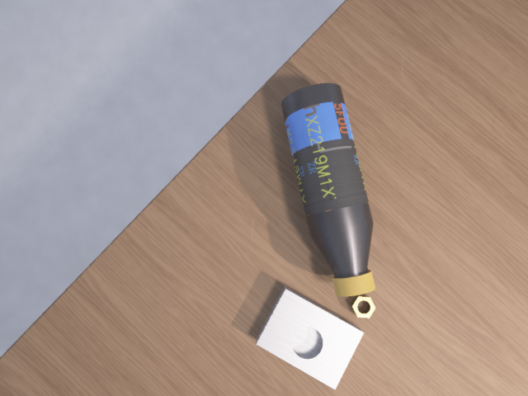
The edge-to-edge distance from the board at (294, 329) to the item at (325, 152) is 17 mm.
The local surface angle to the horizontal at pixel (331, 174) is 8°.
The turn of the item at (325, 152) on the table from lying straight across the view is 78°.
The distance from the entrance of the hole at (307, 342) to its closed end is 8 mm.
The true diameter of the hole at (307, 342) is 24 mm.
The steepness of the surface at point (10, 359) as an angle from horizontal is 0°.
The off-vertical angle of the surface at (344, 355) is 90°.
